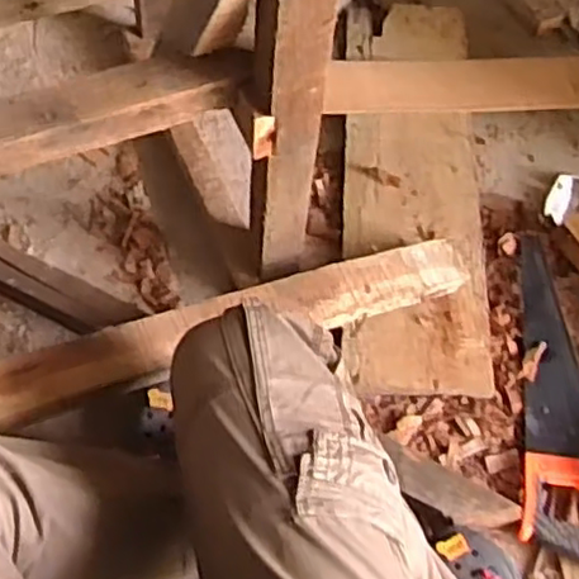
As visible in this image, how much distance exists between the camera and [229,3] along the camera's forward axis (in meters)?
0.656

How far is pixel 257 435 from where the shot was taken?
63.6 cm

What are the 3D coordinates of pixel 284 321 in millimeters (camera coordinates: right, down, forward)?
(-5, 27, 717)

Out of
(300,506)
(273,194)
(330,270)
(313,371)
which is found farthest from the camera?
(330,270)

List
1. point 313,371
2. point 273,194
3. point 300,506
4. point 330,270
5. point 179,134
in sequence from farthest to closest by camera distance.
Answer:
point 179,134 > point 330,270 > point 273,194 > point 313,371 > point 300,506

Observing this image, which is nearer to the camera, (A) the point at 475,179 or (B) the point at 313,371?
(B) the point at 313,371

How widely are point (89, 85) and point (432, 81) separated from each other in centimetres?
61.2

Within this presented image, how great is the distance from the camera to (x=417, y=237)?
43.52 inches

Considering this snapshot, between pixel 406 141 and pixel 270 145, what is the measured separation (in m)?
0.431

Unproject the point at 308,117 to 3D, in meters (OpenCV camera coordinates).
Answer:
(0.018, -0.168, 0.790)

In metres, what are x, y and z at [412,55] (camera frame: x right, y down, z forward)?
(0.195, -0.372, 1.284)

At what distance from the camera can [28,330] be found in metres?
1.037

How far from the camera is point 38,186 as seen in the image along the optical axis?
1153 millimetres

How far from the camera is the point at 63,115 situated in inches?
29.61

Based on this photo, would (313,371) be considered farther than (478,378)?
No

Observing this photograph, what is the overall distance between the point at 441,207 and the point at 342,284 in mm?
240

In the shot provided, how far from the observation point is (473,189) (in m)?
1.148

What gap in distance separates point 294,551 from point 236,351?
17.2 centimetres

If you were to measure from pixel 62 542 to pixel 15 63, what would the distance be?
851 mm

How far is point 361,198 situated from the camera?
114.0cm

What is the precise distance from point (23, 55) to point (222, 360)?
806 mm

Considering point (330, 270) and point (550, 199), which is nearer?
point (330, 270)

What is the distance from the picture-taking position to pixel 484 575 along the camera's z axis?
0.871m
